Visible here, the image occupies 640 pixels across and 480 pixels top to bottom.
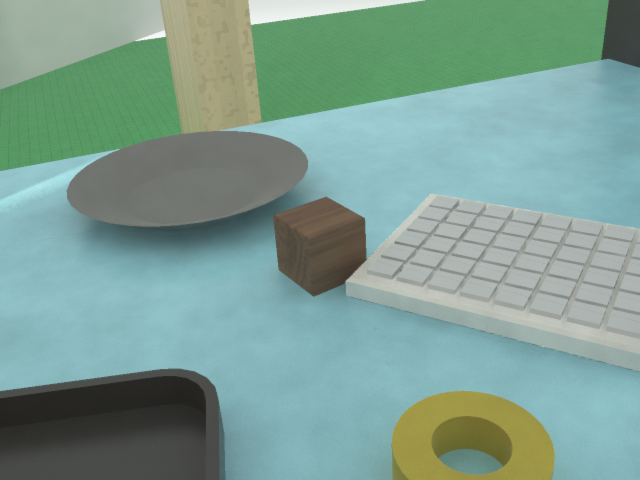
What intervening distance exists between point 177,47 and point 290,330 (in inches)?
75.15

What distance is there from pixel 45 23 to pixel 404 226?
12.877 feet

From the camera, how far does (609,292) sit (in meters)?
0.370

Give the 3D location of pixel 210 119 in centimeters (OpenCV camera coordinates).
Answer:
(-31.8, -35.0, 200.8)

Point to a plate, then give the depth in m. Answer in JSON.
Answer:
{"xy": [187, 180], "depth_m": 0.575}

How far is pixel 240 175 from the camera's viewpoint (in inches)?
22.73

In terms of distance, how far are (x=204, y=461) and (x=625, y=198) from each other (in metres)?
0.363

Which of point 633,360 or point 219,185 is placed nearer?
point 633,360

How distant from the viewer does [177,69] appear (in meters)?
2.230

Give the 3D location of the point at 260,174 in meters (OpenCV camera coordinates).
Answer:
(-0.049, -0.054, 0.571)

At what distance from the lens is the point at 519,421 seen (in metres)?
0.287

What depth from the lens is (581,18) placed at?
426.3cm

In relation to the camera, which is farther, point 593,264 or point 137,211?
point 137,211

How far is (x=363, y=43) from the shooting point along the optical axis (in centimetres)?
404.4

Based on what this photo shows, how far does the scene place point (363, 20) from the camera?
4.632m

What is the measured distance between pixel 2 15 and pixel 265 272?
372.7 cm

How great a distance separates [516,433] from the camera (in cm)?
28.2
